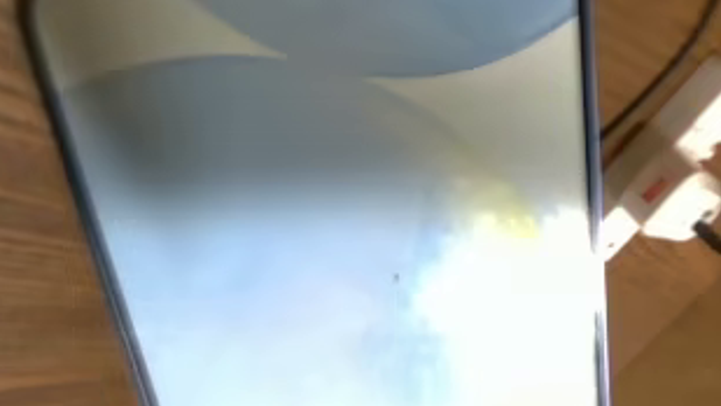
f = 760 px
Q1. Along the viewing direction, how far away is pixel (31, 134), in centimetres? No need to be exact.
A1. 25 centimetres.

Q2. Compute the norm of the vector from pixel (666, 68) to pixel (624, 185). In centimetres, please. No need to be exact.
A2. 7 centimetres.

Q3. Could you estimate how far pixel (666, 68) is from the camera, in centimetres? No need to be exact.
A3. 41 centimetres.

Q4. i need the depth for pixel (33, 369)
In centimetres, please. No need to be exact.
A4. 33 centimetres.

Q5. Can you tell how far pixel (45, 327) is from the camera, in centimetres? No need to be exact.
A5. 32 centimetres.

Q6. Camera-to-pixel (26, 66) range, in centimetres? No need to be exact.
A6. 23 centimetres.

Q7. Does pixel (624, 185) lie farther from the camera than pixel (673, 325)?
A7. No.

